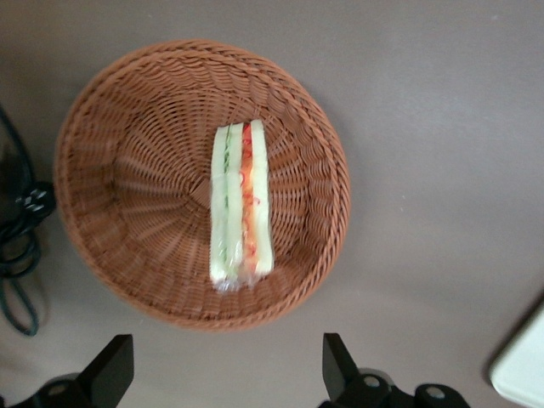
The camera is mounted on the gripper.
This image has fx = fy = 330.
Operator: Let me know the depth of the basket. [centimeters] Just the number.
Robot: 34.9
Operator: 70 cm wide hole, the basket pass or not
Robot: Yes.
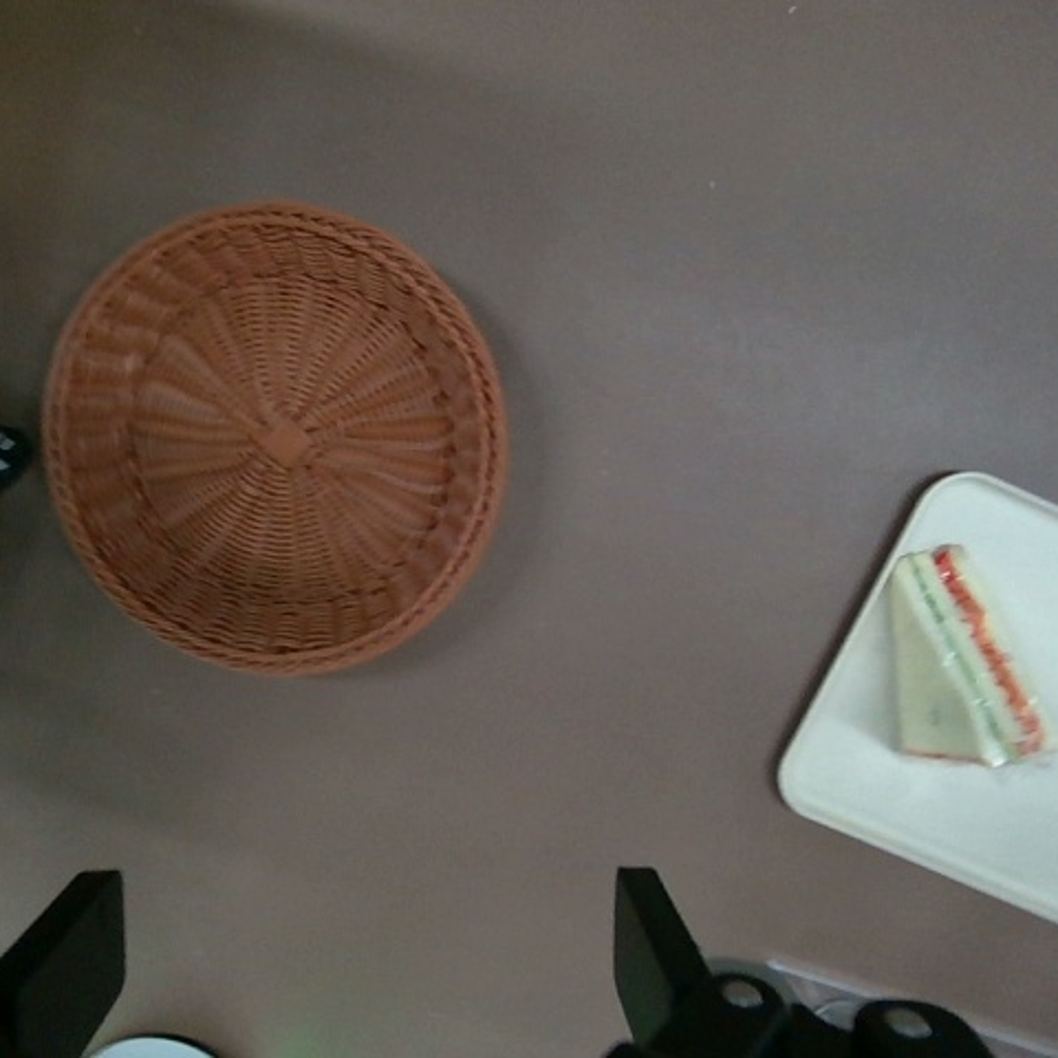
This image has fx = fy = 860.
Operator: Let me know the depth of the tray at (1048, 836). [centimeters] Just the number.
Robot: 60.6
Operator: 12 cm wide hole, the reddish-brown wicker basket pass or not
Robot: No.
